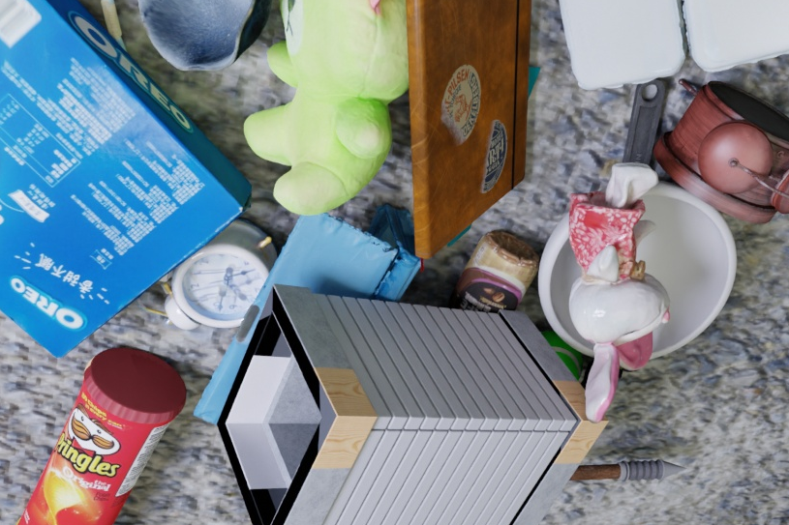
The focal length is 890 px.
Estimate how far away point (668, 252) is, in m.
0.77
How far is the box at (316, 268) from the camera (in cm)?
76.6
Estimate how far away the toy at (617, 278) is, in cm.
71.6
